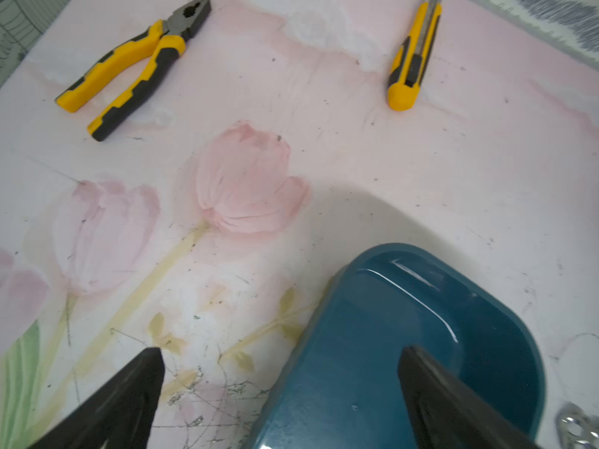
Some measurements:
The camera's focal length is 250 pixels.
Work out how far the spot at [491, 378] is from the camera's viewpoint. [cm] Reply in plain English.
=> The camera's distance to the spot at [491, 378] comes out to 22.1cm.
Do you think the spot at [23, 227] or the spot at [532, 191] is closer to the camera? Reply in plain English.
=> Between the spot at [23, 227] and the spot at [532, 191], the lens is nearest to the spot at [23, 227].
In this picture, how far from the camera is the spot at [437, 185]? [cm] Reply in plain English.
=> The spot at [437, 185] appears at a camera distance of 28.1cm.
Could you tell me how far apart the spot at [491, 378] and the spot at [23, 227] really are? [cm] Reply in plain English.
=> The distance of the spot at [491, 378] from the spot at [23, 227] is about 41.8cm.
